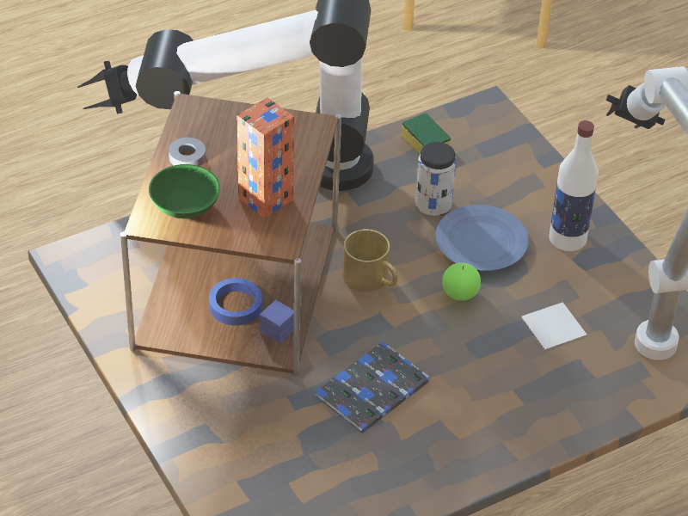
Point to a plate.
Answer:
(482, 236)

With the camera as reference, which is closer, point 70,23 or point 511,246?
point 511,246

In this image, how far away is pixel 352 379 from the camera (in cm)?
341.9

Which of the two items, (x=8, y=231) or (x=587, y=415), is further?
(x=8, y=231)

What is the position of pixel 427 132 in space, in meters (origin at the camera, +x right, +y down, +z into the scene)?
(0.176, -0.262, 3.866)

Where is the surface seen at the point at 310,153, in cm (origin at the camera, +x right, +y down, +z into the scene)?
(-6.3, -19.4, 341.7)

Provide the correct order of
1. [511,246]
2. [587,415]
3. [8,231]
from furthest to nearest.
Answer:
[8,231] > [511,246] > [587,415]

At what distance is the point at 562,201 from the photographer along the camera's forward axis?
3603mm

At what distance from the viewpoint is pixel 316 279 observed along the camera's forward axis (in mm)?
3598

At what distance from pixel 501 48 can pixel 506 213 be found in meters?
1.534

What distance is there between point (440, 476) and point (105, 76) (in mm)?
1074

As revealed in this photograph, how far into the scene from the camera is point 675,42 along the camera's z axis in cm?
522.1

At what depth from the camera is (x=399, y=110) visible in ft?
16.349

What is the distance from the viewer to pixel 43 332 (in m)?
4.387

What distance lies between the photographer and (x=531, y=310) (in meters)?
3.570

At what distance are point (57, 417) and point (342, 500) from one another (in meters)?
1.168

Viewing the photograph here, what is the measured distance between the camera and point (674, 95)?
3.240 metres

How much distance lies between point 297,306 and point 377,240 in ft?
1.179

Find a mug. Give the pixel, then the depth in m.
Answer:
(367, 261), 3.533 m
